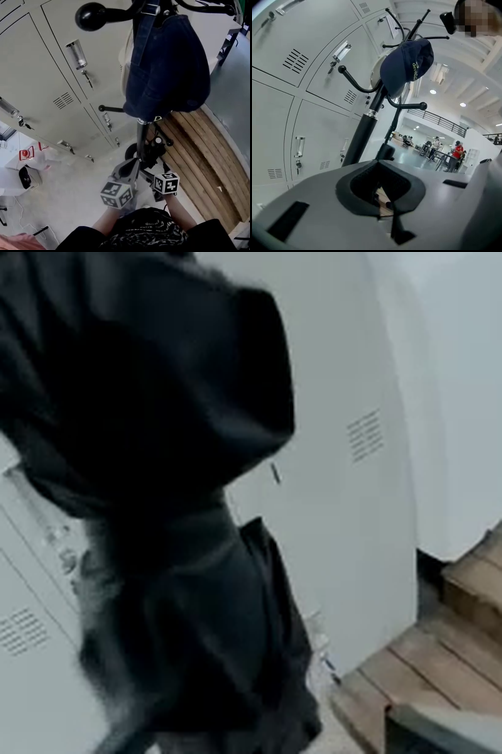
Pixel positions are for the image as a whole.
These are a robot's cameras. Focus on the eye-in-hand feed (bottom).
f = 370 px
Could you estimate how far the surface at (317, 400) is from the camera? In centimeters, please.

approx. 51.5 centimeters

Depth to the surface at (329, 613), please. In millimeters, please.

approx. 666 millimeters

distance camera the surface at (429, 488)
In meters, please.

approx. 0.647 meters

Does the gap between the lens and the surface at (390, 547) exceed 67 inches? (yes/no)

no

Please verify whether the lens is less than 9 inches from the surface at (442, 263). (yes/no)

no

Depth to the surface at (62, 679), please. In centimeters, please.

approx. 45.0 centimeters

